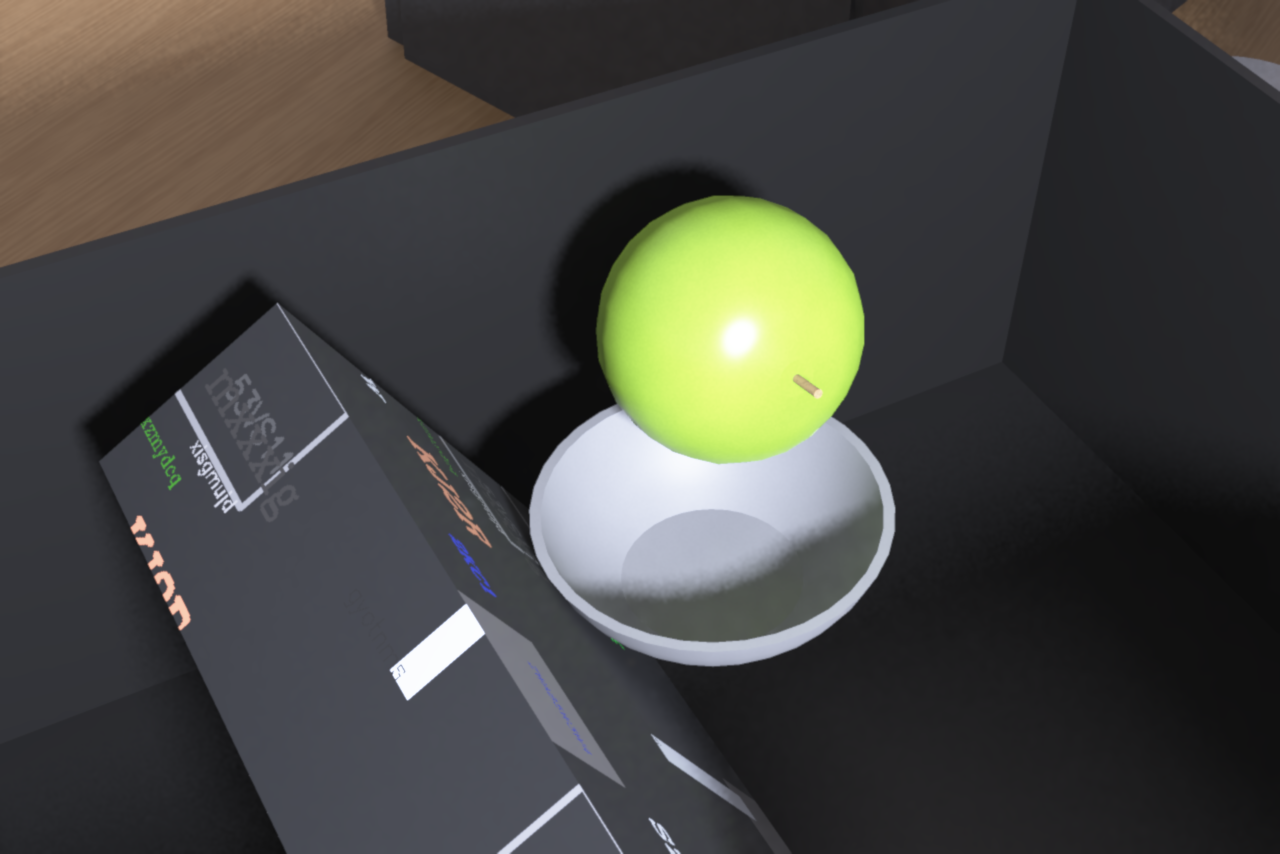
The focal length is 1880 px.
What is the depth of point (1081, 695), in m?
0.586
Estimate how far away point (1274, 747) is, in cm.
57.3
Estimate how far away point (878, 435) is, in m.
0.668
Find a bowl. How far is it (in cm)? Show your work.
Location: (710, 540)
Edges: (530, 527), (889, 548)
Size in pixels = sqrt((889 - 530)^2 + (548 - 527)^2) = 360 px
Physical size ≈ 9.6 cm
Distance from the camera = focal length * physical size / size in pixels = 1880 * 9.6 / 360 = 50.1 cm
